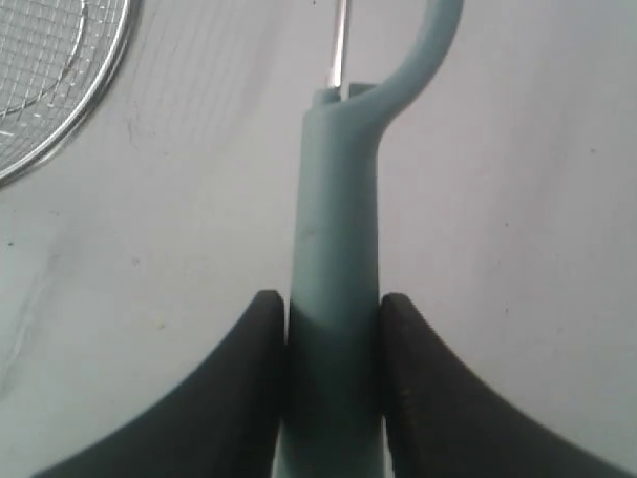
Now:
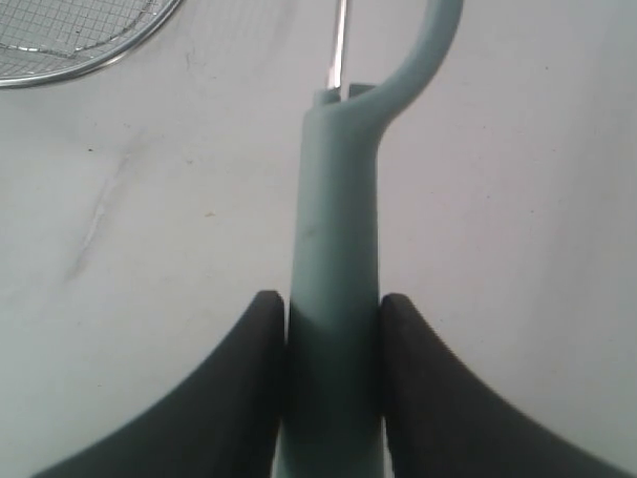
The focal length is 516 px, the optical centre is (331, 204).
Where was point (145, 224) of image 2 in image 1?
[82, 338]
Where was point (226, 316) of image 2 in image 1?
hidden
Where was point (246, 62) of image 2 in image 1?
[204, 132]
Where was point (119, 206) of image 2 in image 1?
[49, 315]
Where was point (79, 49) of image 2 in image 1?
out of view
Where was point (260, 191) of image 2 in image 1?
[223, 298]
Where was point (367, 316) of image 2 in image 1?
on the gripper
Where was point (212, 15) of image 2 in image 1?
[160, 67]
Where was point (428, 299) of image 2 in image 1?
hidden
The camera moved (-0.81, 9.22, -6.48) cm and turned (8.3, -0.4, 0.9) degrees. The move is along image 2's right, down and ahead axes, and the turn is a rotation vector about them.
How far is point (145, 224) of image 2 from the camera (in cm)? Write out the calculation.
Match in image 1: (82, 338)
Lens distortion: small
With the camera's turn undone = (82, 338) rotated by (-8.3, 0.4, -0.9) degrees = (77, 425)
Shift in y = 425 - 224 = 201 px
Pixels from centre = 425 - 204 = 221 px
Depth = (focal length × move down - pixels from centre × move ahead) / shift = (516 × 9.22 - 221 × (-6.48)) / 201 = (4757.52 - (-1432.08)) / 201 = 6189.6 / 201 = 30.8 cm
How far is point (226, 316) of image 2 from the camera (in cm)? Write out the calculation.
Match in image 1: hidden, so can't triangulate
Depth by eye ≈ 30.1 cm
